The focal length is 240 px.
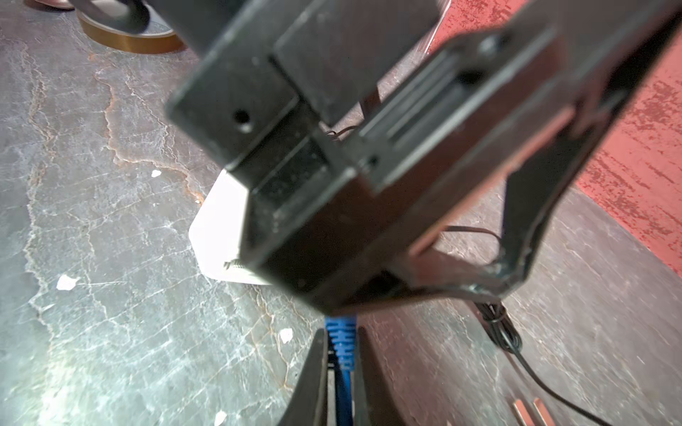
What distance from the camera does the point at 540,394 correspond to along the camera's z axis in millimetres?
162

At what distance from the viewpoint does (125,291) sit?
12.9 centimetres

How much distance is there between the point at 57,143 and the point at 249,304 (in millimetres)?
173

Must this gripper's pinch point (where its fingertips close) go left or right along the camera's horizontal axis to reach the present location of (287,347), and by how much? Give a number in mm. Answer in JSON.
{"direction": "left", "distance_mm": 27}

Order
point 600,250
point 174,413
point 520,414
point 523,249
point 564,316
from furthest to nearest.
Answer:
point 600,250
point 564,316
point 520,414
point 174,413
point 523,249

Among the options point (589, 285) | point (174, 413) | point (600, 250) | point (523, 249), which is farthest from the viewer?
point (600, 250)

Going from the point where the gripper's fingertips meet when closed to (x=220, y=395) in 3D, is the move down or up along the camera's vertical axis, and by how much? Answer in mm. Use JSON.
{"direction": "down", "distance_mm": 35}

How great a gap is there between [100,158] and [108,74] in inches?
4.21

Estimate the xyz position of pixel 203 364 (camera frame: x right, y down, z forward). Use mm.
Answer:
(-67, 74, 120)

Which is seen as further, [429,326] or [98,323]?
[429,326]

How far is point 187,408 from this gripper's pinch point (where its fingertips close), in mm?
78

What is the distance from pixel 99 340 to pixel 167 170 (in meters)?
0.109

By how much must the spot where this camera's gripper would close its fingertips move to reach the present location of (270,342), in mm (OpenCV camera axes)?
(-36, 21, 40)

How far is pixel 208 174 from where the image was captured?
0.189 meters

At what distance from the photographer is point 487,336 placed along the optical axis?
176mm

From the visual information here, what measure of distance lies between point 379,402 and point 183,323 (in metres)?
0.115

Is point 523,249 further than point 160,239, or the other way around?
point 160,239

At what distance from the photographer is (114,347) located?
114 mm

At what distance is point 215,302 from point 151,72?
0.239 metres

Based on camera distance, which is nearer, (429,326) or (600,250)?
(429,326)

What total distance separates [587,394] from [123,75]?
0.458m

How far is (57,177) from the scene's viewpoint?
0.502 ft

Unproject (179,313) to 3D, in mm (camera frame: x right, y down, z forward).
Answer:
(-85, 54, 130)

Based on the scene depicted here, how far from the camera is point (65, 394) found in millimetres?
101

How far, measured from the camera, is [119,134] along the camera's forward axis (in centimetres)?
18.7

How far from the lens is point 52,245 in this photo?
131 millimetres

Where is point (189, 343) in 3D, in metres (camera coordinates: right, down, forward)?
(-0.076, 0.066, 0.124)
